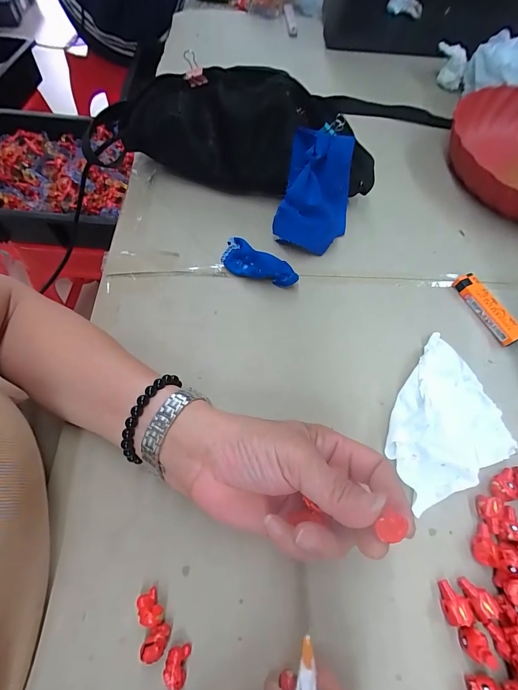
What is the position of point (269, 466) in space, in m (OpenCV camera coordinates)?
(0.006, 0.069, 0.188)

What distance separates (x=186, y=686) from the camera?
0.203 meters

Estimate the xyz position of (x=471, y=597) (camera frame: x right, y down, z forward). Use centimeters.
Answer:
(14.5, 17.2, 22.7)

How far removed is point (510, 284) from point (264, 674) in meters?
0.406

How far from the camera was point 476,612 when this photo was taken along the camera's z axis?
22.3cm

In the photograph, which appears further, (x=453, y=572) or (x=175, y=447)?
(x=453, y=572)

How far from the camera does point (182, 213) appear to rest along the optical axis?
38.1cm

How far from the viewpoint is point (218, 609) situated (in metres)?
0.224

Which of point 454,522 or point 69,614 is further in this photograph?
point 454,522

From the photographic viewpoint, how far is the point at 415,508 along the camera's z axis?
254 mm

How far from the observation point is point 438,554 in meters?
0.245

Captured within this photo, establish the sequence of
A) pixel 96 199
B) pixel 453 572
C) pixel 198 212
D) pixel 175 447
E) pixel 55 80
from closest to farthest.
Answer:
1. pixel 175 447
2. pixel 453 572
3. pixel 198 212
4. pixel 96 199
5. pixel 55 80

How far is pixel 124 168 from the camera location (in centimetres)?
65.0

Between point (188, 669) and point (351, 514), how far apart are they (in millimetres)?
150

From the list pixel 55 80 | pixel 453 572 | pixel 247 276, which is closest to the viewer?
pixel 453 572

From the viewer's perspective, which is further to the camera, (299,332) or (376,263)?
(376,263)

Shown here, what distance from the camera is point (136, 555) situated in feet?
0.775

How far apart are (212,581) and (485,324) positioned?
1.086 ft

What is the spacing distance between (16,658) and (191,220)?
381 millimetres

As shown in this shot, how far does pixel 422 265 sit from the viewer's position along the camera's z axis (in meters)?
0.356

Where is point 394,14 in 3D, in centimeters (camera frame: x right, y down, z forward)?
(24.6, -60.1, 60.5)

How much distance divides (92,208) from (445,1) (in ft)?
2.425

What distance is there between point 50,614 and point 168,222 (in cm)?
35.6
